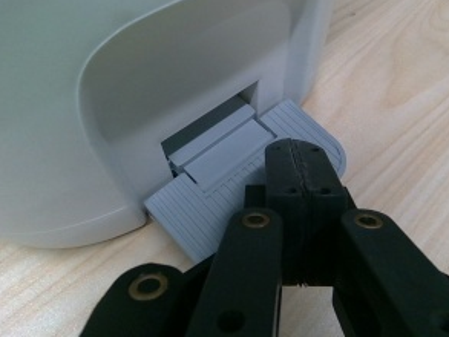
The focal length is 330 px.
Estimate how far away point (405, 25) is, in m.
0.194
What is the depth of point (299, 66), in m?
0.123
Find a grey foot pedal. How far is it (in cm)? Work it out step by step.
Position in the image: (216, 161)
Edges: (154, 218), (313, 121)
Size in the image = √((313 - 154)² + (218 - 121)²) = 186 px
True size ≈ 6.7 cm
Depth = focal length × true size / size in the image = 330 × 6.7 / 186 = 11.9 cm
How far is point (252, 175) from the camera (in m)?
0.112
